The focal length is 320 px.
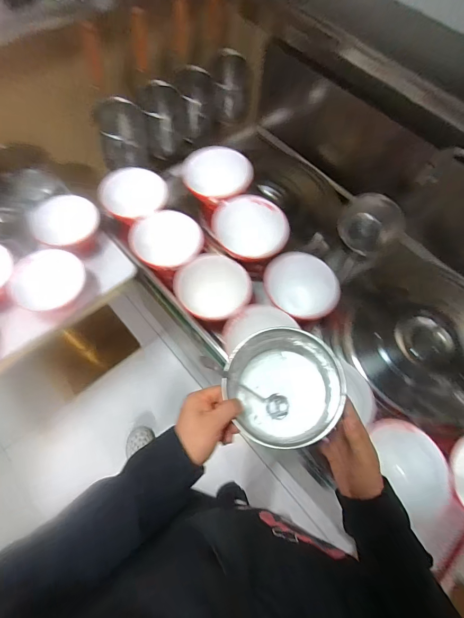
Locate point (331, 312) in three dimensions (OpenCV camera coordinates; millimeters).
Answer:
(235, 8, 766)

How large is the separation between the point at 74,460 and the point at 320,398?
51.53 inches

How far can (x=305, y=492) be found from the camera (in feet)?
4.071

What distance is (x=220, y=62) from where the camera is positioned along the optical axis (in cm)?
97.6

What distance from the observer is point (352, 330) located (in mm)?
780

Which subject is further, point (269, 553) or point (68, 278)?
point (68, 278)

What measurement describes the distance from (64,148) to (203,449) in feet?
3.372

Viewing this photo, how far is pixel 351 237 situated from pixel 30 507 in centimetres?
158.2

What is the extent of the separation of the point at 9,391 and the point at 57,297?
856 millimetres

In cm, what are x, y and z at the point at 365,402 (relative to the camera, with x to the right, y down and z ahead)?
(27.6, 19.4, 66.9)

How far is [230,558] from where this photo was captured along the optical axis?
300 mm

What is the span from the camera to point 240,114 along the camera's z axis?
1.178 meters

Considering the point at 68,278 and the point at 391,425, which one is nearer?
the point at 391,425

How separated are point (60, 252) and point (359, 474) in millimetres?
790

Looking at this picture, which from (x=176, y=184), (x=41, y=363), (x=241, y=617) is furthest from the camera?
(x=41, y=363)

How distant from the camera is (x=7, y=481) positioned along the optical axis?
1.310m

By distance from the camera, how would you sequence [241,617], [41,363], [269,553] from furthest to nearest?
[41,363], [269,553], [241,617]

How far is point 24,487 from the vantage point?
1.325 meters

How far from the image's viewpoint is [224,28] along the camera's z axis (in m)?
1.080

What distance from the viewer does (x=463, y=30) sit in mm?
689

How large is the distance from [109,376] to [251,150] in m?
1.137

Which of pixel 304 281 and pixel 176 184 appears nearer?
pixel 304 281

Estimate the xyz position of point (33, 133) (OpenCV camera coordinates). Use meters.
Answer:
(-0.582, -0.516, 0.950)
